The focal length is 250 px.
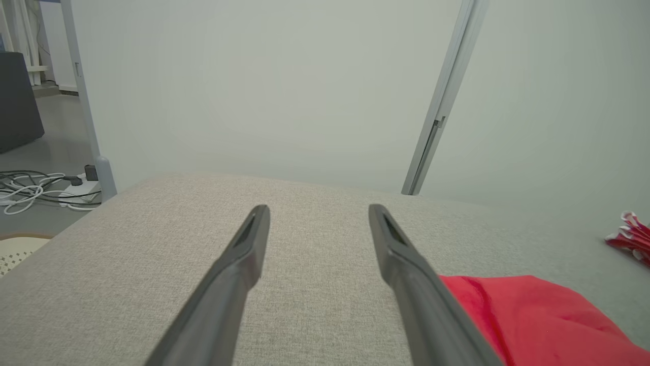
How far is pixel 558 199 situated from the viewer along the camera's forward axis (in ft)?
2.798

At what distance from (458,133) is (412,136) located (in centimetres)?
14.7

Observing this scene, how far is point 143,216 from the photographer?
1.074 ft

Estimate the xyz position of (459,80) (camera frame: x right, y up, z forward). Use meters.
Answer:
(0.377, 0.318, 0.681)

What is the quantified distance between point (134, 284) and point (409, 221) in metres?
0.357

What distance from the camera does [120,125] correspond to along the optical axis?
0.706m

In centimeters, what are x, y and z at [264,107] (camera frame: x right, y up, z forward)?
(-16.8, 24.5, 69.3)

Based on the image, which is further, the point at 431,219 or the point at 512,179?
the point at 512,179

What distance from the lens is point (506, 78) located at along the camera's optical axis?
2.219 ft

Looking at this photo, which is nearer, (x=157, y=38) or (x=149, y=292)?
(x=149, y=292)

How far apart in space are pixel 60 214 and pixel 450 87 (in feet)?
4.556

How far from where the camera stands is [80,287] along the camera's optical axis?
220mm

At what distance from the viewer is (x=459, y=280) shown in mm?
259

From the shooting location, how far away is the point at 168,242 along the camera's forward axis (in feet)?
0.934

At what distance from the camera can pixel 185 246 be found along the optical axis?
11.12 inches

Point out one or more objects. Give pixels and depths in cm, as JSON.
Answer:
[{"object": "garment", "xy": [532, 321], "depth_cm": 22.1}]

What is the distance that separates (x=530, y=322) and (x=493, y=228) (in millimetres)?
232

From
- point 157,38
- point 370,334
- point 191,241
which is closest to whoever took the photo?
point 370,334
